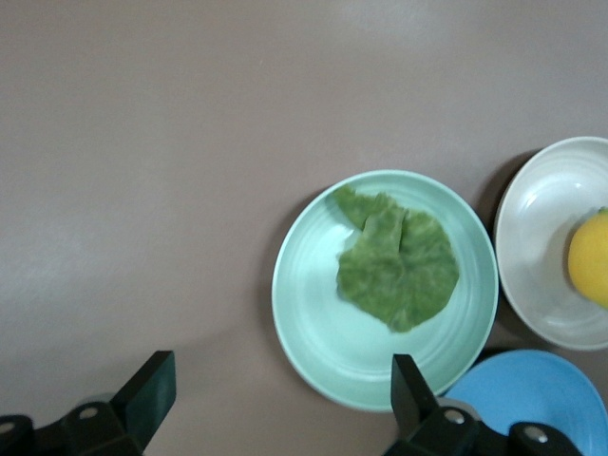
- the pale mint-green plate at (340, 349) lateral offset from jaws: Right 3.8 cm
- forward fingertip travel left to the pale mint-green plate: 14.1 cm
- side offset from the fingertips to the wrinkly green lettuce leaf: Right 8.6 cm
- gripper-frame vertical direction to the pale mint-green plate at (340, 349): Down
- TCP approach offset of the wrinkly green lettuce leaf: 14.7 cm
